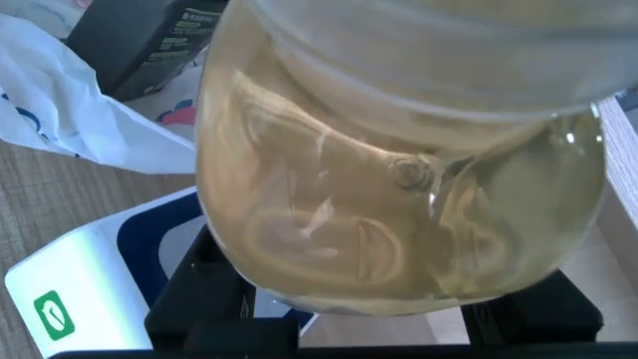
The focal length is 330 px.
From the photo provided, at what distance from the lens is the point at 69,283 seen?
13.8cm

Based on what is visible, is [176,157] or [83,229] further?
[176,157]

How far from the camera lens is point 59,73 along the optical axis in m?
0.152

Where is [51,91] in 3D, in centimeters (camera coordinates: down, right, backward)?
(-4.1, -12.5, -15.2)

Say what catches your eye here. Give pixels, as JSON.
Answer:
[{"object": "bottle", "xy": [398, 200]}]

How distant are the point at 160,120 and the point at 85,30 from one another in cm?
6.8

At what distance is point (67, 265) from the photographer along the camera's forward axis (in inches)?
5.33

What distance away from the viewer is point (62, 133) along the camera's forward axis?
0.156 meters

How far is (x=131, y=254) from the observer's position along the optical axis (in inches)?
5.70

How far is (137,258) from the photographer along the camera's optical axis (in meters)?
0.146

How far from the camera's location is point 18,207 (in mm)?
168

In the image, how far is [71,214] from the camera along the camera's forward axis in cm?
18.1

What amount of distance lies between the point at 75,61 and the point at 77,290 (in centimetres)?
10.6

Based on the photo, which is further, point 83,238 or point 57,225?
point 57,225

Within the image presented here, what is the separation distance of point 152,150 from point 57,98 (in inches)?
1.83

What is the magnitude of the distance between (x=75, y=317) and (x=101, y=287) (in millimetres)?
22

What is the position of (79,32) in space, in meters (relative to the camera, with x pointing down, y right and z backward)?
(-0.084, -0.137, -0.186)
